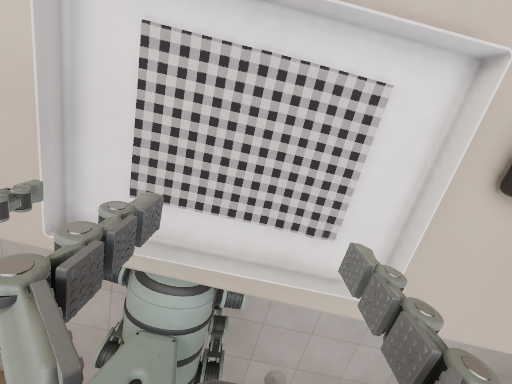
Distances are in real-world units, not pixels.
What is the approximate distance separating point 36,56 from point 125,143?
13.9 centimetres

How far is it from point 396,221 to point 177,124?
39.5 cm

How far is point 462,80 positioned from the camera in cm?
33.8

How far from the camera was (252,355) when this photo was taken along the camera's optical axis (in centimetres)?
148.9

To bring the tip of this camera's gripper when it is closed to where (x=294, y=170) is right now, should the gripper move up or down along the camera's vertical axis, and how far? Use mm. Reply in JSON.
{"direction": "up", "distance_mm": 61}

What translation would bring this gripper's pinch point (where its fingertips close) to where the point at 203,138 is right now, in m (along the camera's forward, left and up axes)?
(0.217, 0.080, 0.109)

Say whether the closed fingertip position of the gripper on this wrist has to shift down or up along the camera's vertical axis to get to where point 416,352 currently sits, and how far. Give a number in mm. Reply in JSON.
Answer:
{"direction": "down", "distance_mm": 31}

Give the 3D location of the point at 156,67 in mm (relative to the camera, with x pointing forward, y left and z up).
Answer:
(335, 141, 177)

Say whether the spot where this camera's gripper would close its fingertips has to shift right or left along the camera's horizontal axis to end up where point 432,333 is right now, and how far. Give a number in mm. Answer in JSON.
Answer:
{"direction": "right", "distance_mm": 66}

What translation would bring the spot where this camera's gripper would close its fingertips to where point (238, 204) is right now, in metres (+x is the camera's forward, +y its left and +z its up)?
(0.250, 0.029, 0.006)

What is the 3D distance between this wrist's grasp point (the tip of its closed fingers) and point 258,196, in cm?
24.6

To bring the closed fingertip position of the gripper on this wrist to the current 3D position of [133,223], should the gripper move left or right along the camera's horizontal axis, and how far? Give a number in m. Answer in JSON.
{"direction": "left", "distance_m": 0.056}

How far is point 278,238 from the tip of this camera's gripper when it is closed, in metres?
0.282

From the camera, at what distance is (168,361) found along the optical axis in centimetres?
58.5

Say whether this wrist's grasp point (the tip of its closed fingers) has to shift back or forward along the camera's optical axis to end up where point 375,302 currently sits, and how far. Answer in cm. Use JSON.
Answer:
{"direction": "back", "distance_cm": 3.6}

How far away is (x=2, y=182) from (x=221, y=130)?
0.387 meters

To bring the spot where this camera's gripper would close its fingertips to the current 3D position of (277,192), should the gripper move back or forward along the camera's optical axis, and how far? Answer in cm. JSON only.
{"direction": "forward", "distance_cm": 24.3}

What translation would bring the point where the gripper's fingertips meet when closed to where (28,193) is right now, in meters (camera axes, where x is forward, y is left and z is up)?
(0.090, 0.228, 0.025)

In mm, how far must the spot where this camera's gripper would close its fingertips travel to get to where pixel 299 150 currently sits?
249

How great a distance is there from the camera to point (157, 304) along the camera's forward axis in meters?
0.620
